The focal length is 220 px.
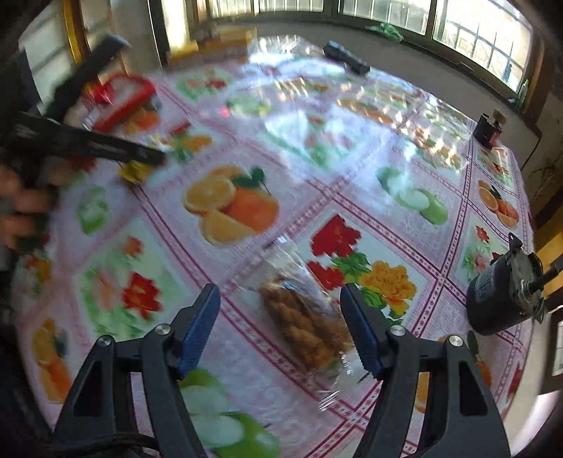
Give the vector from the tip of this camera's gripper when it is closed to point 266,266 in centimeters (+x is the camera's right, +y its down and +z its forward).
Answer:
(-0.9, -1.4, 1.9)

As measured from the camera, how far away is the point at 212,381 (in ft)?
0.351

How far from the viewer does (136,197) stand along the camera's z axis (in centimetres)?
18.6

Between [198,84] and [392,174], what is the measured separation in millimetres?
338

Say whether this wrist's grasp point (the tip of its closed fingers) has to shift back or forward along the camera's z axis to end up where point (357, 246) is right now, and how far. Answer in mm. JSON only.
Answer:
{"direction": "forward", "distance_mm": 26}

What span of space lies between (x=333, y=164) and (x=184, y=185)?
14.6 cm

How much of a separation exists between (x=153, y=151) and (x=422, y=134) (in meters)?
0.356

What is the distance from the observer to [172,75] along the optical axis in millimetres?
311

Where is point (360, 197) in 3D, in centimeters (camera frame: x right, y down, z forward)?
(7.1, -3.1, 18.0)

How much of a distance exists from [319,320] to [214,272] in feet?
0.258

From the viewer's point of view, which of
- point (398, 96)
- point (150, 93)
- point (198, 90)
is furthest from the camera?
point (398, 96)

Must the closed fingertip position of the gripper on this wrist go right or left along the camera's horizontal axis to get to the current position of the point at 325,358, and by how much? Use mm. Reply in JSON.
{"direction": "right", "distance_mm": 24}

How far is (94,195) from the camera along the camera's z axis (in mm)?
193

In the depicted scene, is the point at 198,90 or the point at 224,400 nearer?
the point at 224,400

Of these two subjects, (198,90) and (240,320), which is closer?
(240,320)

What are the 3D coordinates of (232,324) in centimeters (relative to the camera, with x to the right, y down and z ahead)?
(-2.9, 5.8, 12.7)

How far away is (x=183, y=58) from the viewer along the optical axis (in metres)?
0.315

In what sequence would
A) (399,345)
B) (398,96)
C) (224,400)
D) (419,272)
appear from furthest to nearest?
(398,96) → (419,272) → (224,400) → (399,345)

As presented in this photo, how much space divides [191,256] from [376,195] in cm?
16.4

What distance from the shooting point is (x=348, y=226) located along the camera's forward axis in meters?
0.165

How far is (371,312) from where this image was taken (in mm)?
84

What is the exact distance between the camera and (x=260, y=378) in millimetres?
109

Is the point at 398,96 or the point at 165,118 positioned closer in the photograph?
the point at 165,118

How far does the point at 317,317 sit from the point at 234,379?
0.211ft

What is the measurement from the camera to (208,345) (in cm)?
12.0

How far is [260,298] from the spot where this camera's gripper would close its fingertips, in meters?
0.016

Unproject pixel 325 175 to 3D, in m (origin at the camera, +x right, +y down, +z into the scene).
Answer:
(0.043, -0.054, 0.194)
